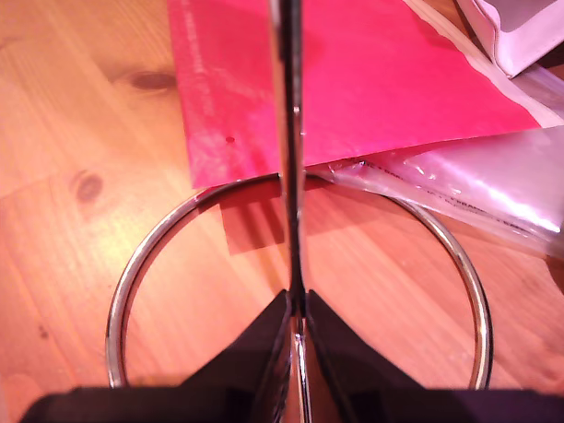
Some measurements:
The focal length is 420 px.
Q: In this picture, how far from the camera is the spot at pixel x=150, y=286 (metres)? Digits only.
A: 0.163
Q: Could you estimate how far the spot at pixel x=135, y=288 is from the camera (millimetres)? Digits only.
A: 163
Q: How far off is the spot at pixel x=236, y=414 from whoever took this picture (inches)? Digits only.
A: 2.4
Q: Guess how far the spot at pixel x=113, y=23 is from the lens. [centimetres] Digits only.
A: 28.9
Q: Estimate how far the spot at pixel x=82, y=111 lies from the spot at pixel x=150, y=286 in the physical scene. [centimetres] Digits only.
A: 12.3
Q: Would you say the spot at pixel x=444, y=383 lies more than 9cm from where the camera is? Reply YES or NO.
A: YES.
